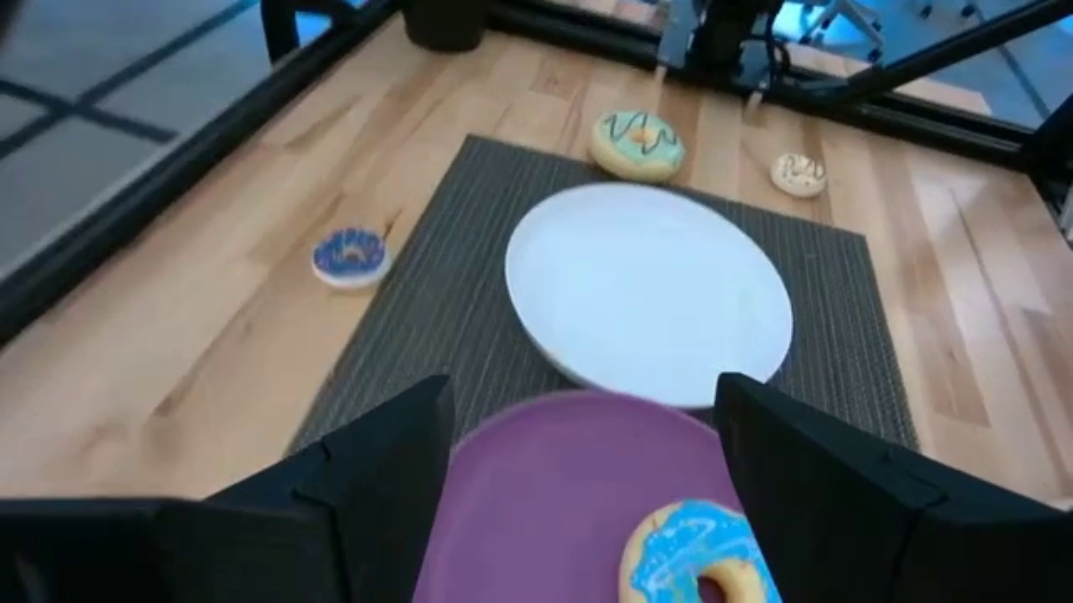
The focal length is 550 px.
Is the smaller blue donut located at x=347, y=253's width bigger than 0.02 metres? Reply YES or NO.
YES.
If I drew a straight line from the smaller blue donut located at x=347, y=253 to the white plate located at x=649, y=300, how long would it be in m?
About 0.204 metres.
